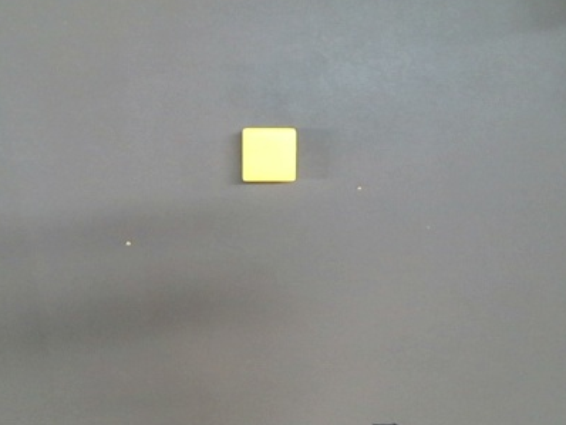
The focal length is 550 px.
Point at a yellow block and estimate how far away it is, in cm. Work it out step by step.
Position in the image: (269, 148)
Edges: (242, 154), (296, 154)
Span in pixels = 296 - 242 = 54 px
True span: about 5.0 cm
Depth = focal length * true span / span in pixels = 550 * 5.0 / 54 = 50.9 cm
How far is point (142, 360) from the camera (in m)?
0.605
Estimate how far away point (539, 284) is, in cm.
56.8
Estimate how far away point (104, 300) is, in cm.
59.4
